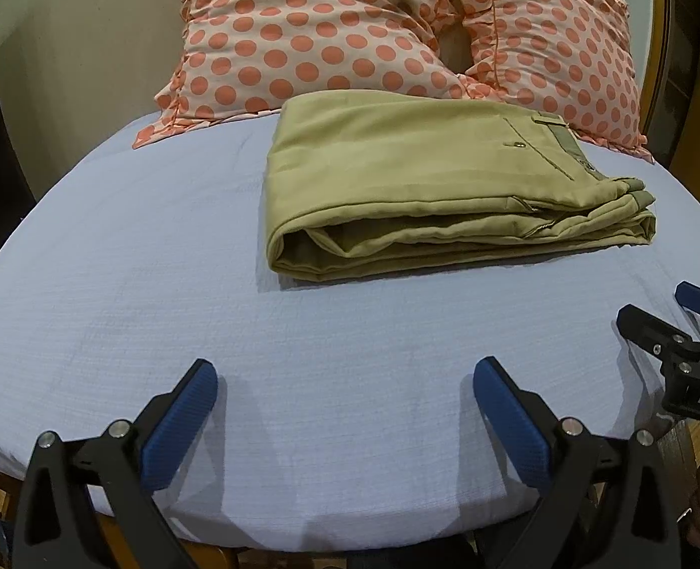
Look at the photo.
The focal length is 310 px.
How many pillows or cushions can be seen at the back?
Two
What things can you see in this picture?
Folded khaki pants, polka-dot pillows, a pale blue sheet and black gripper fingers with blue pads are in view.
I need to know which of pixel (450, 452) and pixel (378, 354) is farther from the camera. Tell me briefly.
Pixel (378, 354), by depth.
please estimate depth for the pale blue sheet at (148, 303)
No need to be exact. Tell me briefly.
It's 14 centimetres away.
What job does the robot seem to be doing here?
Folding or handling clothes
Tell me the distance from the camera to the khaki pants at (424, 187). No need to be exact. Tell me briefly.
Roughly 14 centimetres from the viewpoint.
